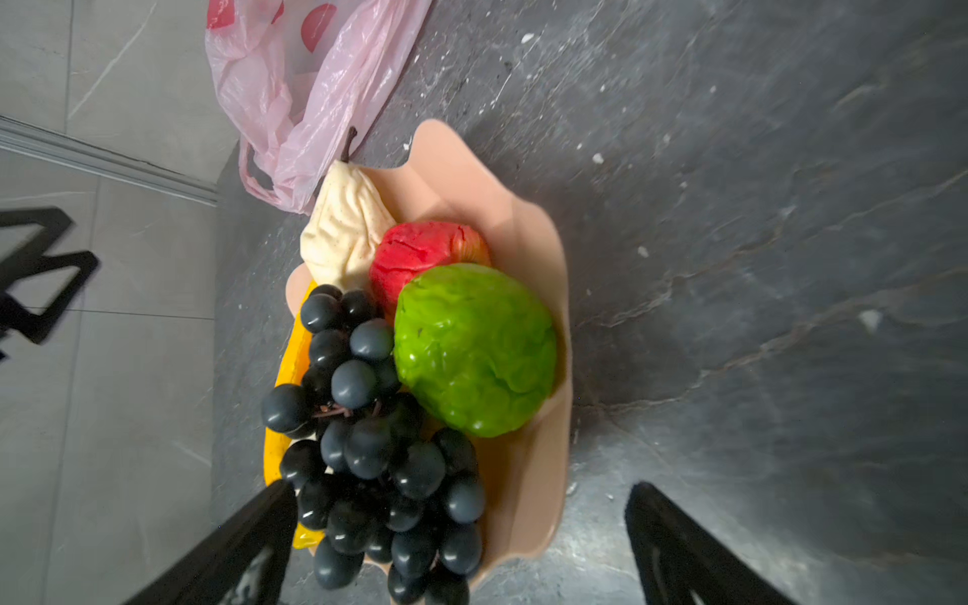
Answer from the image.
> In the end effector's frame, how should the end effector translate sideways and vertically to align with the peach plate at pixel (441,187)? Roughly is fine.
Shift 1 cm to the left and 5 cm up.
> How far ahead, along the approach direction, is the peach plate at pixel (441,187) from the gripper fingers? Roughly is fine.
About 15 cm.
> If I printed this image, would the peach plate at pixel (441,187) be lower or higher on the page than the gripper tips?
In the image, the peach plate at pixel (441,187) appears higher than the gripper tips.
